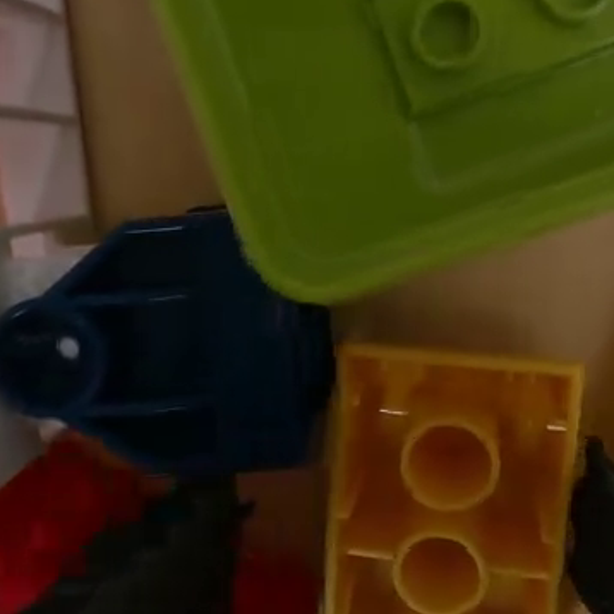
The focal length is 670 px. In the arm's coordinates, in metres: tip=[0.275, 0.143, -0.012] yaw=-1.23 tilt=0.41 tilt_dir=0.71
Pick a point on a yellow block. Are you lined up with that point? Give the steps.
Yellow block: at (446, 518)
Where the gripper would land: (405, 496)
Gap right in the image ≈ 0.007 m
Gap up in the image ≈ 0.001 m
Image right, in the arm's axes = (cos(yaw), sin(yaw)) = (cos(-1.23), sin(-1.23)) = (0.334, -0.942)
Image up, in the arm's axes = (-sin(yaw), cos(yaw)) = (0.942, 0.334)
Move = gap right · image right + gap up · image up = 0.007 · (0.334, -0.942) + 0.001 · (0.942, 0.334) = (0.003, -0.006) m
Target = tip + move = (0.275, 0.143) + (0.003, -0.006) = (0.278, 0.137) m
Length of the move = √(0.003² + (-0.006)²) = 0.007 m
Lined up (within 0.02 m)? 0.007 < 0.02, so yes
